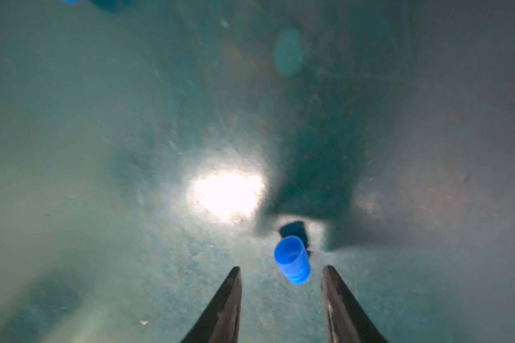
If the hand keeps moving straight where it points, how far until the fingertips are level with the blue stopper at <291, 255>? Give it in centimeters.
Approx. 0.6 centimeters.
